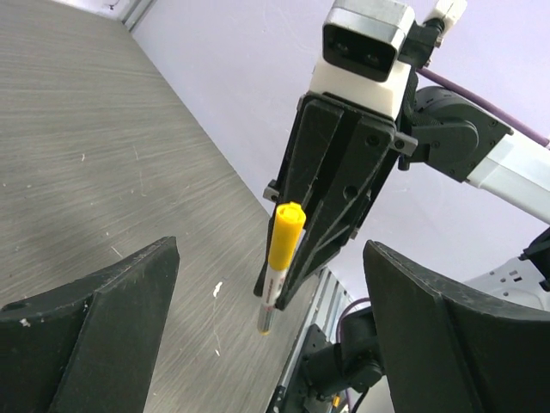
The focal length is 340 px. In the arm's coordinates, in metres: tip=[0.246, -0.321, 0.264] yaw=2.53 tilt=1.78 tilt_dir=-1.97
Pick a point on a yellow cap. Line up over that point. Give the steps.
Yellow cap: pixel (289, 223)
Spot straight below the gripper: (270, 246)
Offset right in the picture ≈ -0.007 m, ignoring height (the point only appears right of the landing spot because of the viewpoint)
Offset up in the picture ≈ -0.006 m, ignoring height (the point only appears above the landing spot because of the viewpoint)
Picture right, in the arm's axes = (cos(yaw), sin(yaw)) = (cos(2.53), sin(2.53)) = (-0.819, 0.574)
Picture up, in the arm's axes = (-sin(yaw), cos(yaw)) = (-0.574, -0.819)
Move = offset right * picture right + offset up * picture up = -0.007 * (-0.819, 0.574) + (-0.006) * (-0.574, -0.819) = (0.009, 0.001) m
Target = tip + move = (0.246, -0.321) + (0.009, 0.001) = (0.255, -0.320) m
Distance to move = sqrt(0.009^2 + 0.001^2) = 0.009 m
Lined up before the move (within 0.02 m)? 0.009 < 0.02, so yes
